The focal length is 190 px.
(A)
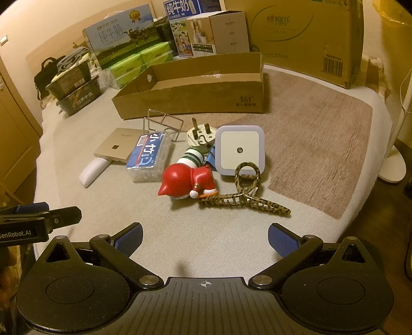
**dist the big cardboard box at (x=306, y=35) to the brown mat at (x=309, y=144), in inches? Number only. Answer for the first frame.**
12.9

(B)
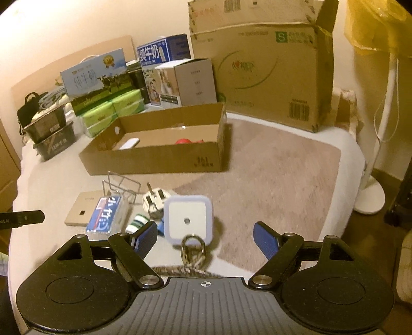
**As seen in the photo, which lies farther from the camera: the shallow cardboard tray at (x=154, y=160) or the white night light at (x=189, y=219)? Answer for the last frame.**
shallow cardboard tray

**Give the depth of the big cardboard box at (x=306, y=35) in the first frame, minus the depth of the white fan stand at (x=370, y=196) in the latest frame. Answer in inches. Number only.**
-16.3

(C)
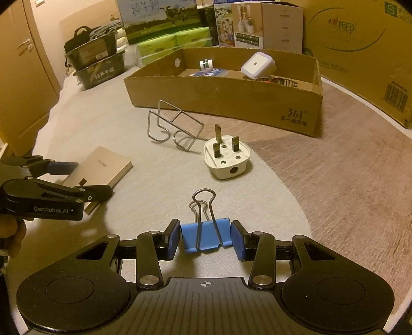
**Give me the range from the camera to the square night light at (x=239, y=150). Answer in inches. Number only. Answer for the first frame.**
9.4

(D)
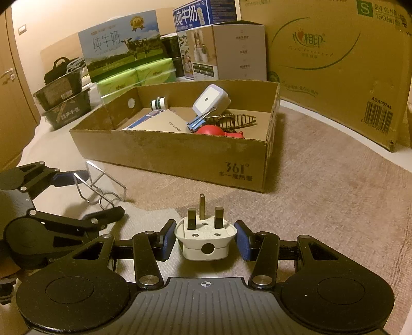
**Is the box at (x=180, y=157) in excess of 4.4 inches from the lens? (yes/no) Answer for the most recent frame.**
yes

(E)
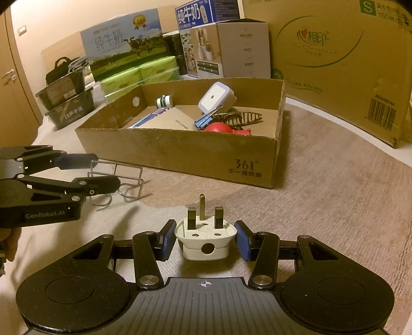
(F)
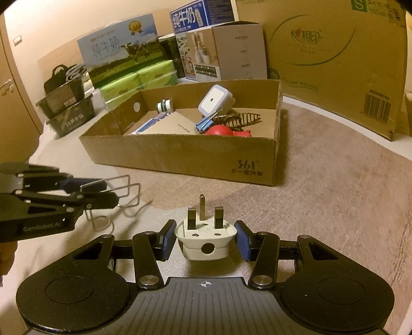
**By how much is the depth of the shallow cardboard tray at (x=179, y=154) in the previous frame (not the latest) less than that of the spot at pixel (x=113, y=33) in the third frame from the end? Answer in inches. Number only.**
8.5

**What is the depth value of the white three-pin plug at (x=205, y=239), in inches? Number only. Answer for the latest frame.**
4.6

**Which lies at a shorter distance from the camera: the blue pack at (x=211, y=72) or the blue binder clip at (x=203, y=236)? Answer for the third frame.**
blue binder clip

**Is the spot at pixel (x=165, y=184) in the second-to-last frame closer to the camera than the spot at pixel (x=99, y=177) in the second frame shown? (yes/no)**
yes

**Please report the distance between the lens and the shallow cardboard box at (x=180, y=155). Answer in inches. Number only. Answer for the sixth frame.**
9.2

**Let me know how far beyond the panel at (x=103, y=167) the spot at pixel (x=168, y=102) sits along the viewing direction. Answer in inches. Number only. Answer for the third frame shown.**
2.9

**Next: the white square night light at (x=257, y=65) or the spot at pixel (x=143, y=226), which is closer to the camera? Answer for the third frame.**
spot at pixel (x=143, y=226)

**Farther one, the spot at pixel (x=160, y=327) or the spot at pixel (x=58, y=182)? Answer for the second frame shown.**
spot at pixel (x=58, y=182)

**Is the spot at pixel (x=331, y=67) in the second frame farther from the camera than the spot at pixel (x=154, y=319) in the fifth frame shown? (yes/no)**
yes

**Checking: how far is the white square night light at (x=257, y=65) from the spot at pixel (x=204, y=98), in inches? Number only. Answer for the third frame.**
6.3

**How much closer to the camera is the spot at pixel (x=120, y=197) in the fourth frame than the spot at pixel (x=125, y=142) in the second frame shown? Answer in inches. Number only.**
11.0

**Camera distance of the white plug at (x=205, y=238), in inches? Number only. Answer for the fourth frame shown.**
4.7

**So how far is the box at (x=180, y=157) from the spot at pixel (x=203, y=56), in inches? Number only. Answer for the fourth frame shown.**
10.9

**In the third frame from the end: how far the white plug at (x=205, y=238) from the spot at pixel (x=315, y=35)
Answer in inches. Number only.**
15.0

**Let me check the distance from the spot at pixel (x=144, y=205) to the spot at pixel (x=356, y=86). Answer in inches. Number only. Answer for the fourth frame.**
15.2

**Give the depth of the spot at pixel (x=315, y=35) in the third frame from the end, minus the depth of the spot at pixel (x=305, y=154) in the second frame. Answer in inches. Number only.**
-5.1

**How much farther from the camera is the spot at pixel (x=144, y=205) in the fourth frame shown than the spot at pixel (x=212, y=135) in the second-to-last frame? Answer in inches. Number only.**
1.2

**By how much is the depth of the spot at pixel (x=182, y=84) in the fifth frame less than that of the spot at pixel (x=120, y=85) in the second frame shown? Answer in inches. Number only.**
11.8

